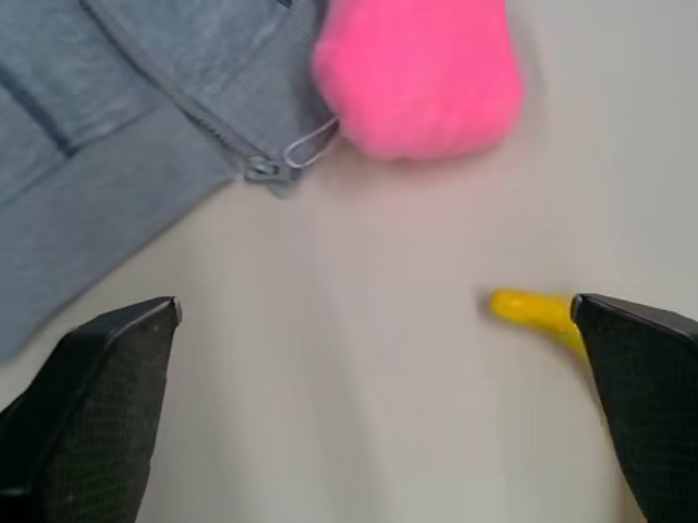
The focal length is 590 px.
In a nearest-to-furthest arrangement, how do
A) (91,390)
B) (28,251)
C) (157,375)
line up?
(91,390), (157,375), (28,251)

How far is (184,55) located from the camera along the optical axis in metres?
0.228

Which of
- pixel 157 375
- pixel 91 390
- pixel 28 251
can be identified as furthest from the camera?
pixel 28 251

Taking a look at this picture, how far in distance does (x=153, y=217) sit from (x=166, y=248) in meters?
0.014

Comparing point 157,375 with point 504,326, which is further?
point 504,326

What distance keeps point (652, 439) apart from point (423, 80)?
0.140m

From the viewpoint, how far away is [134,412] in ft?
0.254

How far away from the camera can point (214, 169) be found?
0.745 ft

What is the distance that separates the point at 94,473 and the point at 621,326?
7.6 centimetres

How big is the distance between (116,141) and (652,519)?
0.671ft

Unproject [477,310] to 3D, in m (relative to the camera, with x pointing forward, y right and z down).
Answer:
(0.231, 0.050, 0.019)

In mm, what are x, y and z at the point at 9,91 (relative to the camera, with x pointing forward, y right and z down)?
(210, -128, -64)

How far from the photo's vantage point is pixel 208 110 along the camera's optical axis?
227 millimetres

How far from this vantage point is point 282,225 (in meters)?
0.234

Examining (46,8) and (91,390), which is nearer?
(91,390)

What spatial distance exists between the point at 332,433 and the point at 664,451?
0.152 metres

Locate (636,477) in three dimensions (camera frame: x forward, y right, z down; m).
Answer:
(0.086, 0.041, 0.031)

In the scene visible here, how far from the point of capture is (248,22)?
22.9cm

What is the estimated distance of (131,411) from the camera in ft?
0.252

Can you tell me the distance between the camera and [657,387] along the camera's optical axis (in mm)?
80

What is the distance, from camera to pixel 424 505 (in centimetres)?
21.3

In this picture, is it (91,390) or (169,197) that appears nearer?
(91,390)

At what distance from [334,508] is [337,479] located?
0.034 feet
